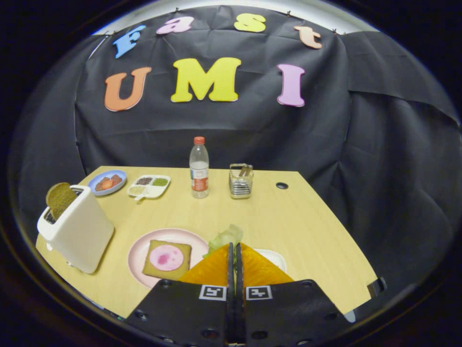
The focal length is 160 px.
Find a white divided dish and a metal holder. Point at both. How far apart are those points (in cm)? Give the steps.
White divided dish: pixel (149, 186), depth ≈ 54.6 cm
Metal holder: pixel (240, 181), depth ≈ 54.8 cm
Offset in the image plane ≈ 36.9 cm
Depth offset = 54.8 − 54.6 = 0.2 cm
Distance = √(offset in the image plane² + depth offset²) = √(36.9² + 0.2²) = 36.9 cm
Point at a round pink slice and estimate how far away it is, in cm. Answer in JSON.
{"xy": [166, 258], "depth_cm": 26.6}
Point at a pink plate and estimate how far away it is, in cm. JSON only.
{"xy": [136, 255], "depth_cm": 25.7}
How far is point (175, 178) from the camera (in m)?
0.667
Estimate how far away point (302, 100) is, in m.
0.734
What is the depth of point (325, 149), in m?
0.866
